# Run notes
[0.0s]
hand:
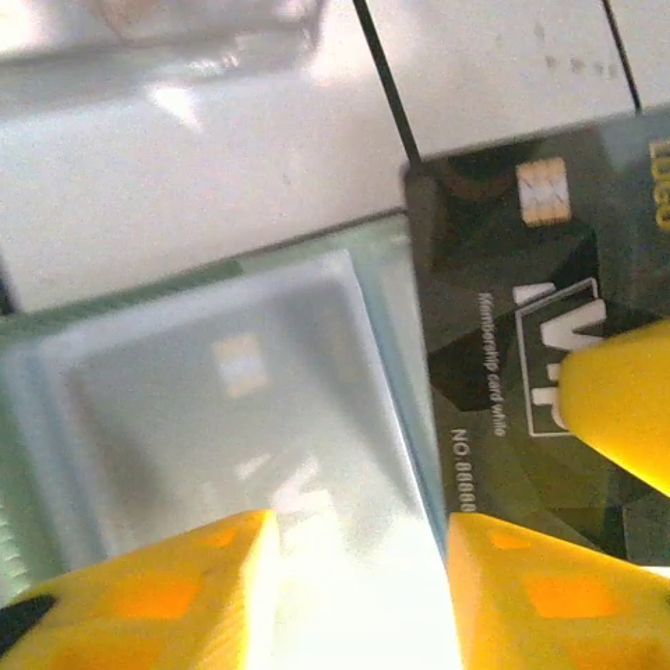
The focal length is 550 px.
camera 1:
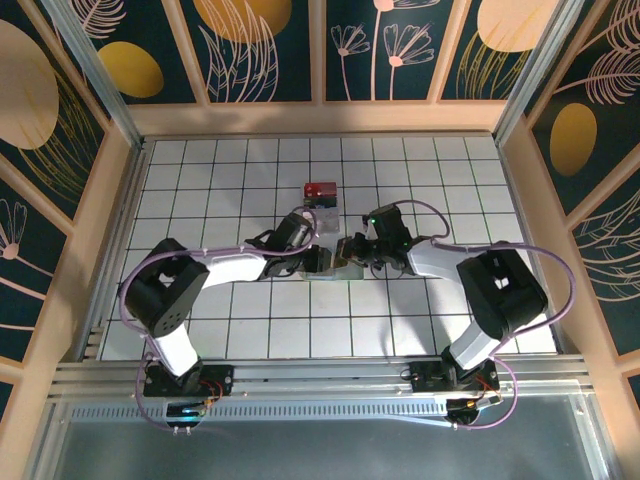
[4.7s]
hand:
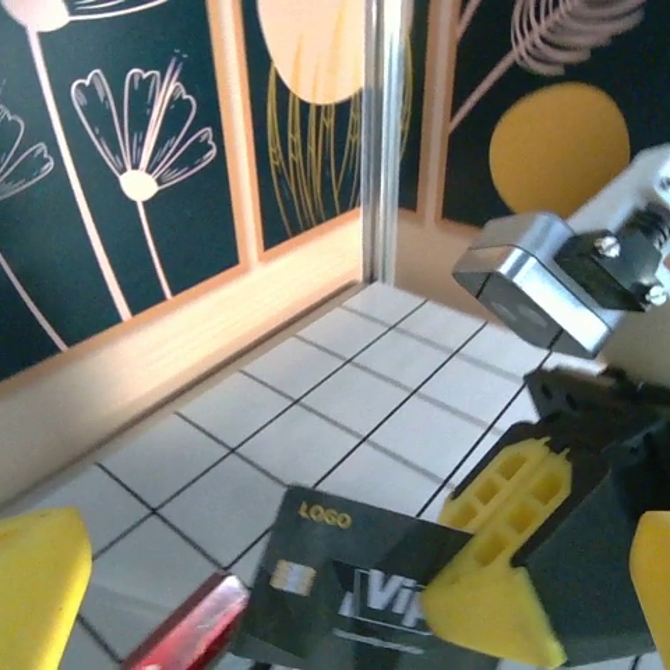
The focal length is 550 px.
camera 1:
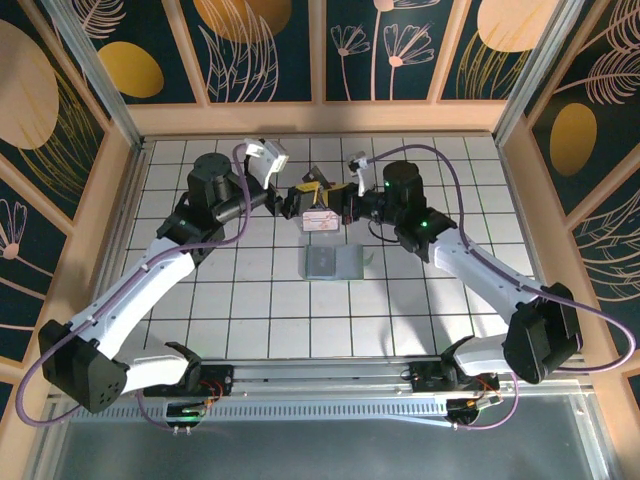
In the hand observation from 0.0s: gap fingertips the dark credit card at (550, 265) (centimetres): 6.1
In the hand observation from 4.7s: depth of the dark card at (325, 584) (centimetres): 16.2
